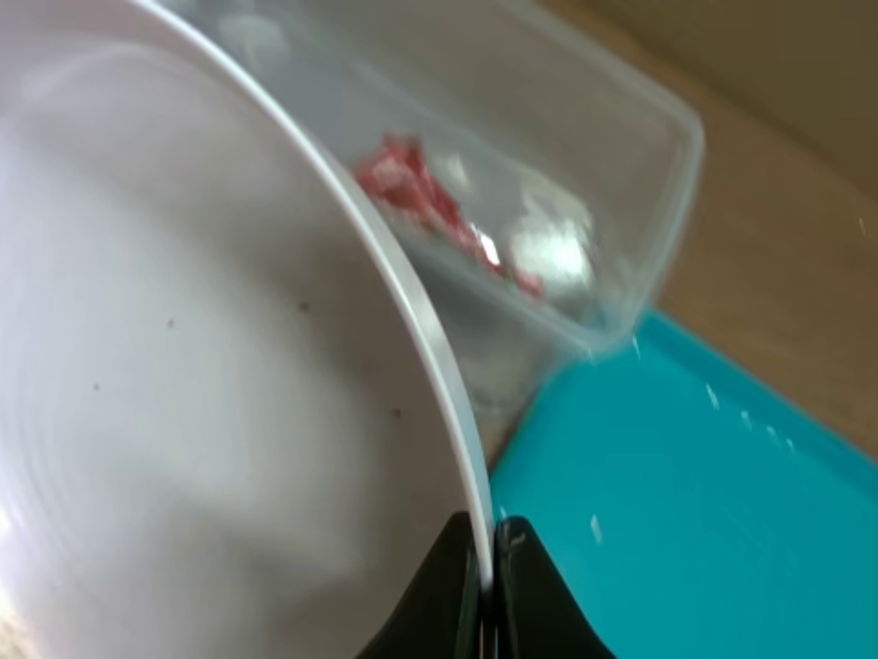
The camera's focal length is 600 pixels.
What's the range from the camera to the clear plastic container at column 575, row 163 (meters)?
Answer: 0.399
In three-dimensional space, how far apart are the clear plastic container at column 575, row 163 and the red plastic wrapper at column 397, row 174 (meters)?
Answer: 0.130
